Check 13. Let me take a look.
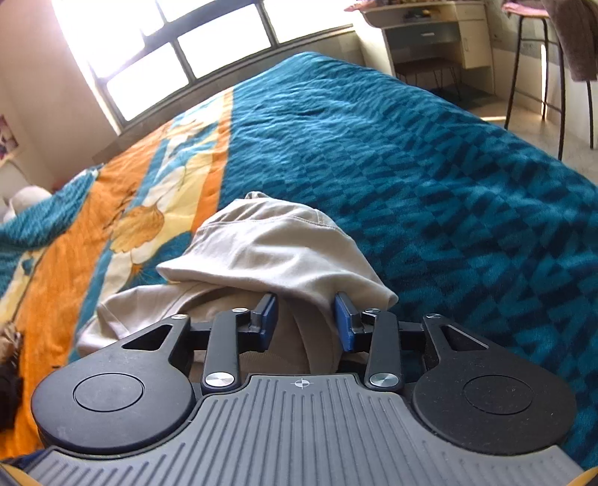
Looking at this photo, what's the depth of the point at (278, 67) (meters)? 1.079
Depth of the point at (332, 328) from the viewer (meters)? 0.147
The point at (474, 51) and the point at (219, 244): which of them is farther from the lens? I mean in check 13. point at (474, 51)
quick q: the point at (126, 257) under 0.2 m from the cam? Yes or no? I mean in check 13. No
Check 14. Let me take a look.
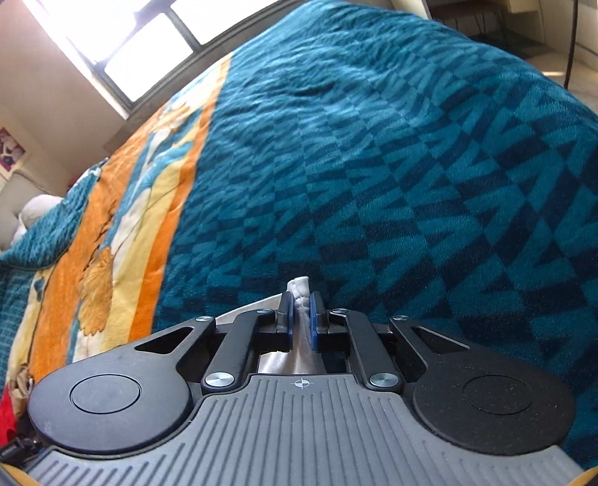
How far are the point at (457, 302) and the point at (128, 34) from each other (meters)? 2.080
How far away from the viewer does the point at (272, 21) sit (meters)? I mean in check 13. 1.490
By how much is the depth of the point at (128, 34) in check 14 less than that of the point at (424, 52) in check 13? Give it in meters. 0.381
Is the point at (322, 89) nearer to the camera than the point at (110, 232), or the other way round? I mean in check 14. point at (322, 89)
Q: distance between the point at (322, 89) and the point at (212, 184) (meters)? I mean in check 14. 0.186
